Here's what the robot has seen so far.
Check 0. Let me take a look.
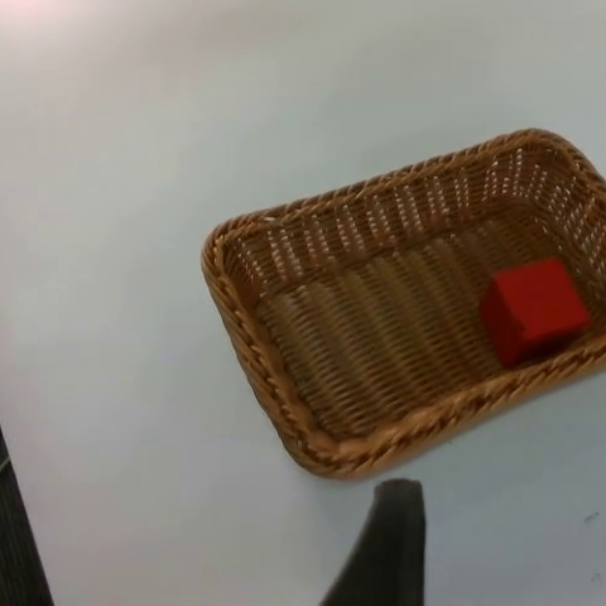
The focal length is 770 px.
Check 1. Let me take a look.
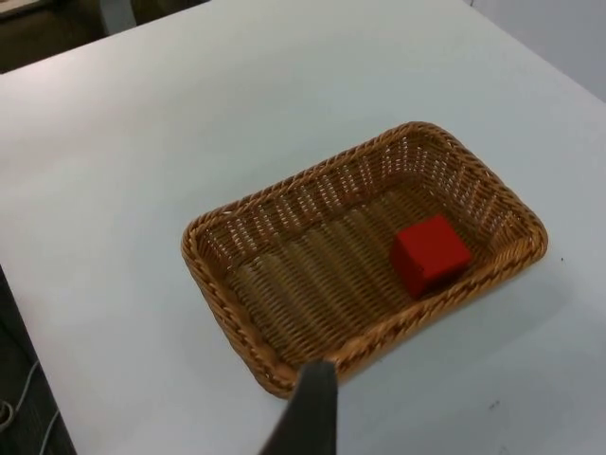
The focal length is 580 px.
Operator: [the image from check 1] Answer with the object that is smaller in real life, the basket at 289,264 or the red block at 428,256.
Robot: the red block
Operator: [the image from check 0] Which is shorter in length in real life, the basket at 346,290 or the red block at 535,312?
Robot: the red block
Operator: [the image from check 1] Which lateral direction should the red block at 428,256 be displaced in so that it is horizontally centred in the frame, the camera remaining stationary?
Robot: left
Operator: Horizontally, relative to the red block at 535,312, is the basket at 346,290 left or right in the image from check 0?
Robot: left
